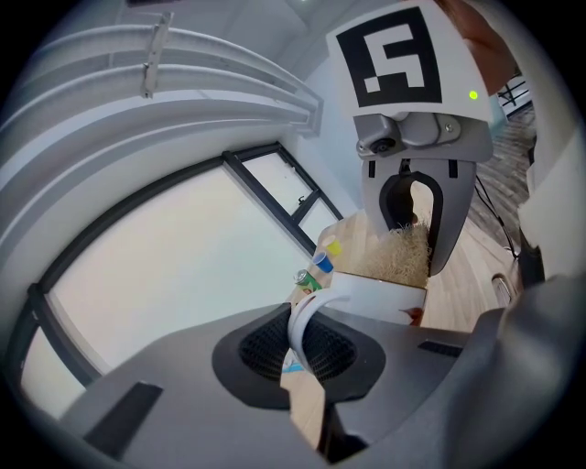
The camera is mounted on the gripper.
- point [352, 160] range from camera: 200 centimetres
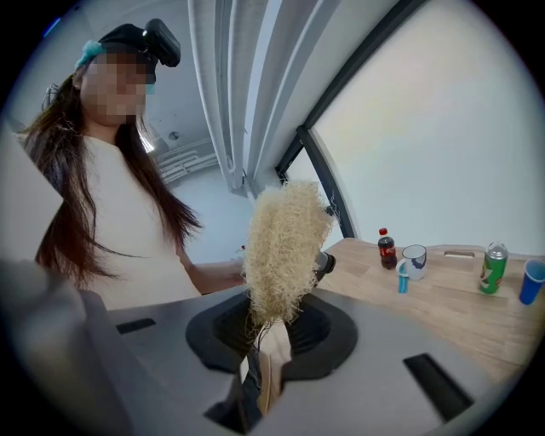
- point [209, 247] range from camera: 233 centimetres
